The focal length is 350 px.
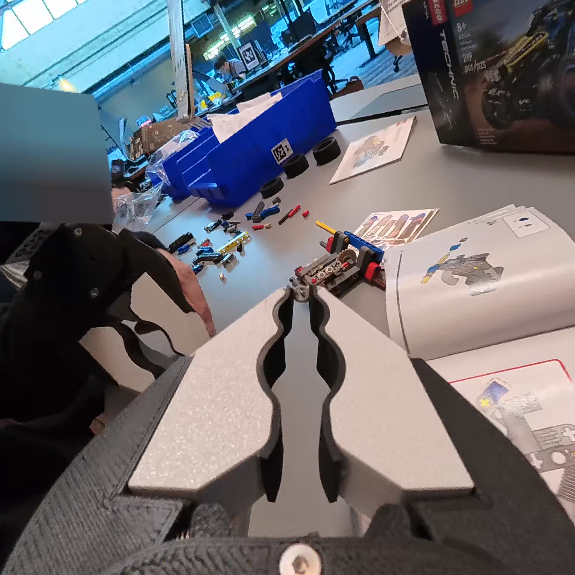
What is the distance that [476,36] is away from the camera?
29.9cm

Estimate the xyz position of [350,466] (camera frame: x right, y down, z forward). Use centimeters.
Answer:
(1.3, 3.5, 6.5)

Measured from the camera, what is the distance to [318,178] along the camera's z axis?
569mm

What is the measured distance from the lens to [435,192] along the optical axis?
0.35 metres

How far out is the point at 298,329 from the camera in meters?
0.29

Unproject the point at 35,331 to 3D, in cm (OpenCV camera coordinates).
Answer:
(-17.1, 3.2, 24.6)

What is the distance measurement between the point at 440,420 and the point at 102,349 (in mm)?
230

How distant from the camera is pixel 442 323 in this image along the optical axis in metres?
0.20

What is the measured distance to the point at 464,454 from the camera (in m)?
0.07

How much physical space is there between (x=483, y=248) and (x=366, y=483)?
0.20 metres

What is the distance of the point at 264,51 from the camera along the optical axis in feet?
17.08

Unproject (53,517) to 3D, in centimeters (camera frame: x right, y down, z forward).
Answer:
(-3.9, 3.9, 5.7)

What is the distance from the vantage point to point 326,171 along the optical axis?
0.57 meters

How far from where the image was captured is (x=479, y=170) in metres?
0.34

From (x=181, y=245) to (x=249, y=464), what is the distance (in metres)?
0.64
